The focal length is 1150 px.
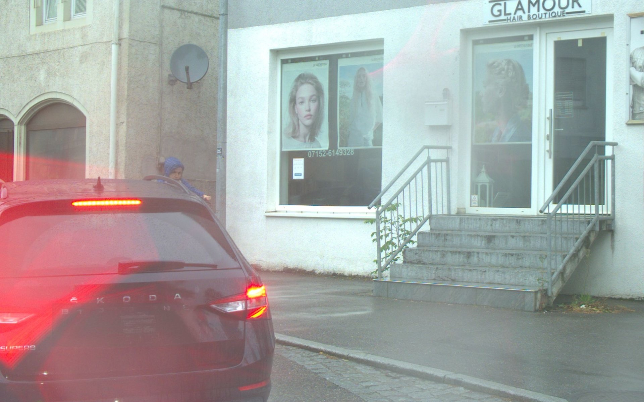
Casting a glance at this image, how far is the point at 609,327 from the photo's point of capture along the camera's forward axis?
36.2 feet

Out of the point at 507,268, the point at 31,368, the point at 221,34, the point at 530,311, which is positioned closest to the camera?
the point at 31,368

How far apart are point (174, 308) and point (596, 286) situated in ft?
29.0

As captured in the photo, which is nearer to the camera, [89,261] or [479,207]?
[89,261]

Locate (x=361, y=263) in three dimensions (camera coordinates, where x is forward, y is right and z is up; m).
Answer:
(15.78, 0.56, -0.91)

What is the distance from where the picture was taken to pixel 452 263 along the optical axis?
44.0ft

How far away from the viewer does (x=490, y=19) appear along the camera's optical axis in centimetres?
1444

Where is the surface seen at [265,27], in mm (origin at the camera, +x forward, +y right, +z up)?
(17046, -806, 2503)

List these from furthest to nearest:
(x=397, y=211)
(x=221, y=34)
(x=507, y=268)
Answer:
(x=221, y=34)
(x=397, y=211)
(x=507, y=268)

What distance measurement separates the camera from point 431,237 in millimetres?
13929

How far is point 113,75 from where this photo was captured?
1959 centimetres

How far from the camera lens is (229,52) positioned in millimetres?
21152

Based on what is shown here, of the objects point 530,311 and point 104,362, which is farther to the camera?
point 530,311

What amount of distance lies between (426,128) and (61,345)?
402 inches

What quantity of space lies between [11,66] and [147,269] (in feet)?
57.4

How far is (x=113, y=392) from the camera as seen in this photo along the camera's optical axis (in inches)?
213

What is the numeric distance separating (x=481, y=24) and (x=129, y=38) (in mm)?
7104

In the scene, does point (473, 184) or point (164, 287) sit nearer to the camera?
point (164, 287)

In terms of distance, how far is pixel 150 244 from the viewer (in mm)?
5476

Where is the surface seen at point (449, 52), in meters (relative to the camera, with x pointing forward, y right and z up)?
(14.85, 1.68, 1.86)

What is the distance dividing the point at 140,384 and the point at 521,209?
11.4m

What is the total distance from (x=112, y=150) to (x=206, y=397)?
1448 centimetres

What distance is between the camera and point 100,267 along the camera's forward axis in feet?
17.6
